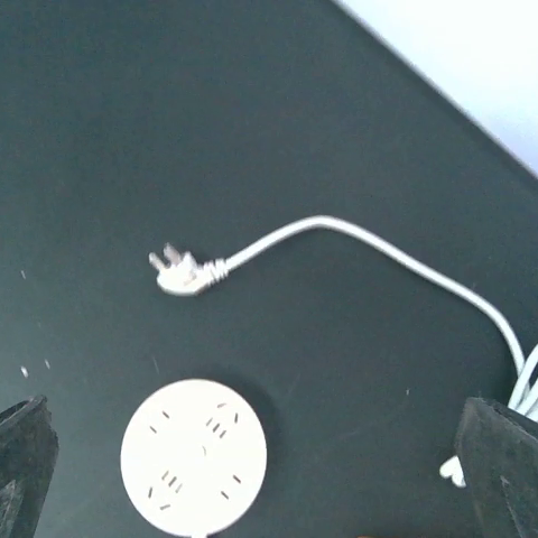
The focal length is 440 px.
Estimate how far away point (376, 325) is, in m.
0.38
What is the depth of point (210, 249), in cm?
38.5
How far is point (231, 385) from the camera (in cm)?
34.8
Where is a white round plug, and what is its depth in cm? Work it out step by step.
Location: (195, 442)
Opposite edges: (121, 458), (266, 458)
Size in pixels = 266 - 121 = 145 px
Actual size ≈ 10.0 cm
Distance from the camera = focal length * actual size / size in pixels = 440 * 10.0 / 145 = 30.3 cm
